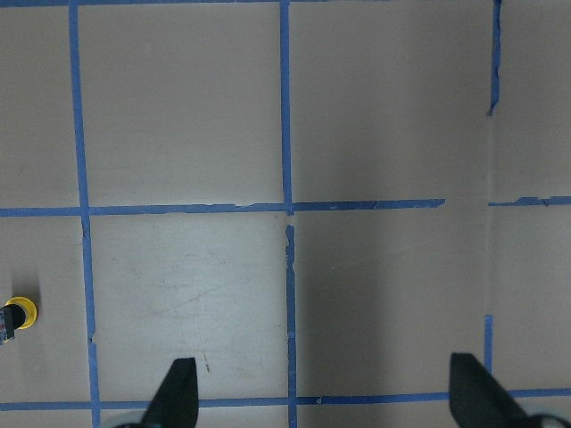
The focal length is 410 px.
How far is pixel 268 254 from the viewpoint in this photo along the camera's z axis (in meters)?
0.495

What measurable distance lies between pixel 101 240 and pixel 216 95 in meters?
0.218

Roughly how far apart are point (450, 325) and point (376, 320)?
0.295 ft

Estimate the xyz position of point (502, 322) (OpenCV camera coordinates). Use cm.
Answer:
(26.3, 13.1, 50.6)

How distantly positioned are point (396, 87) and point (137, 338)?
1.407ft

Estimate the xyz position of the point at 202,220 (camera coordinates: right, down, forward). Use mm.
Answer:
(-102, 6, 491)

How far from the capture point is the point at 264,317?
1.644ft

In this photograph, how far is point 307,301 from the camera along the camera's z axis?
0.500m

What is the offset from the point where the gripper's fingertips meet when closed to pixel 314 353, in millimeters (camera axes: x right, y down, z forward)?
(20, 111, 345)

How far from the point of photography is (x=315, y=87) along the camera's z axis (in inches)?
18.88

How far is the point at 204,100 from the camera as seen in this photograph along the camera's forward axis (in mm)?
479

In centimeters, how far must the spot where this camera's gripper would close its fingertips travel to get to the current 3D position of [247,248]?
34.0

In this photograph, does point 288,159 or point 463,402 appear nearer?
point 463,402

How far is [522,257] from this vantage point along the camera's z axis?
1.638ft

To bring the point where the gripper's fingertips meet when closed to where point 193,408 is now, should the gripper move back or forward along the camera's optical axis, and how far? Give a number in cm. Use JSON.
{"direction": "back", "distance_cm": 2.1}

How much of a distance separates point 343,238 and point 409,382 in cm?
19.7

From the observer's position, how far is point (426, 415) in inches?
20.23

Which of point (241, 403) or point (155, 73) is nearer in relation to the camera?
point (155, 73)

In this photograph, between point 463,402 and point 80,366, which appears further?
point 80,366

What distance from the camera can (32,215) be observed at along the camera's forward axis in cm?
48.8

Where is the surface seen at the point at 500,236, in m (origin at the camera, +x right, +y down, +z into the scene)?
(0.256, 0.025, 0.497)

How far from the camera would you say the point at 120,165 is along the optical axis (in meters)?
0.484

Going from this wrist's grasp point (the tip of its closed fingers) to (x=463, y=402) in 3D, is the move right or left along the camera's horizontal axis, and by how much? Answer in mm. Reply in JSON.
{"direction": "right", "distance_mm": 44}

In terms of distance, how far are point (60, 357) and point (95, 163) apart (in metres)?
0.240

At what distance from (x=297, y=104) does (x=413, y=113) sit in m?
0.136
